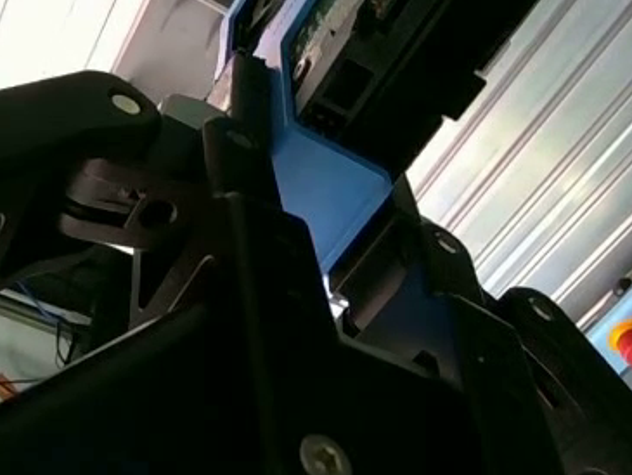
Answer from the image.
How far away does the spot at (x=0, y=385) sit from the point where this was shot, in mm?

roughly 1523 mm

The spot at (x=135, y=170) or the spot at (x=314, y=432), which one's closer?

the spot at (x=314, y=432)

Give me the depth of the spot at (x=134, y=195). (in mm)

roughly 106 mm

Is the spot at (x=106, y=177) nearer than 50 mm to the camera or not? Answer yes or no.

no

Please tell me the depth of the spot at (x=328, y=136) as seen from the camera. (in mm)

roughly 134 mm

